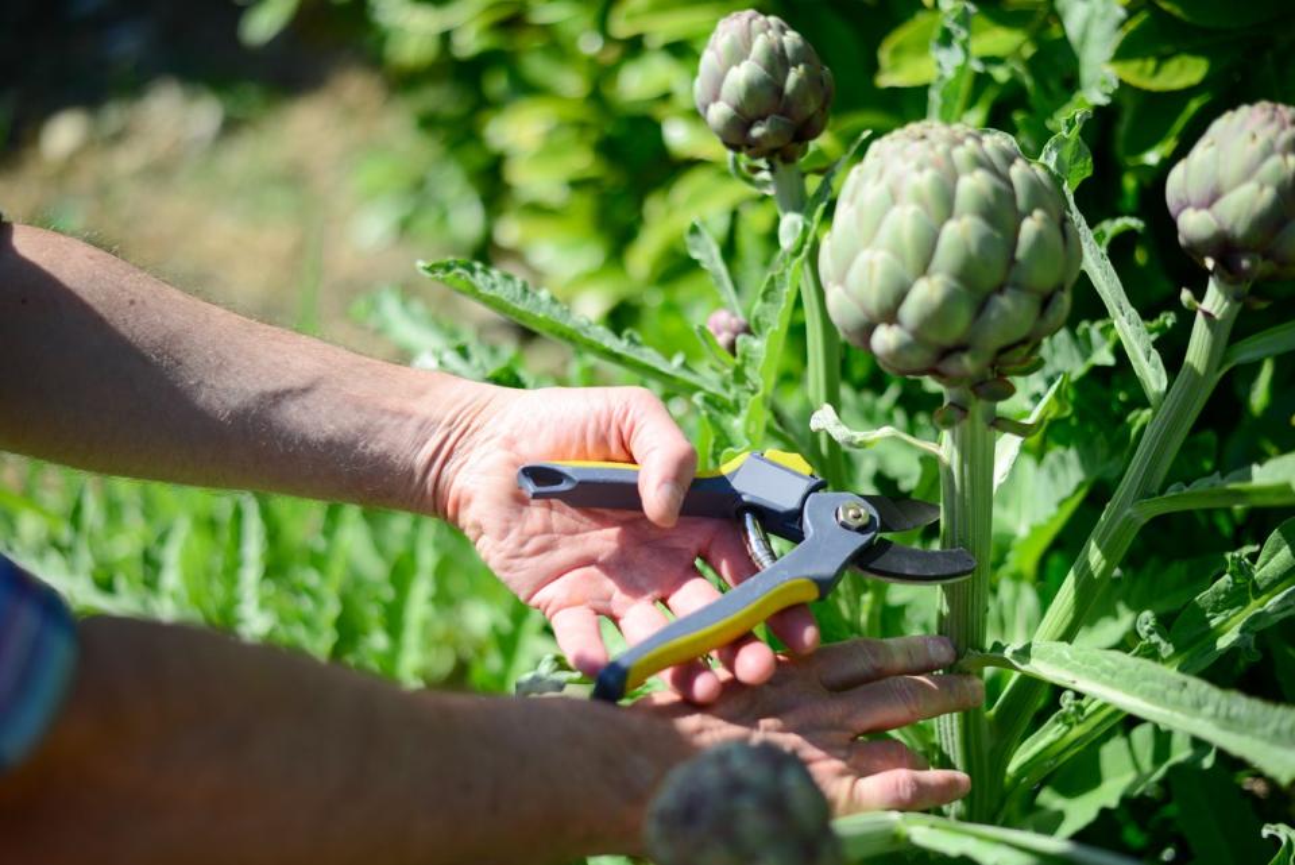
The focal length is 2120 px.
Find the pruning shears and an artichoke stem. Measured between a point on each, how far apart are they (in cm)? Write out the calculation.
Pruning shears: at (760, 516), depth ≈ 102.5 cm
Artichoke stem: at (1123, 504), depth ≈ 97.3 cm
Offset in the image plane ≈ 16.4 cm
Depth offset = 102.5 - 97.3 = 5.2 cm
Total distance = √(offset in the image plane² + depth offset²) = √(16.4² + 5.2²) = 17.2 cm
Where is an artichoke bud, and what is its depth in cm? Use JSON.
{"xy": [948, 254], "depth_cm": 83.5}
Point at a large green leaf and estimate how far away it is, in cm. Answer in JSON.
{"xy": [564, 321], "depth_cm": 112.4}
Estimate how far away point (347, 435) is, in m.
1.148
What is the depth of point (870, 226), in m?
0.852
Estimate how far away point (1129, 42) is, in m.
1.129
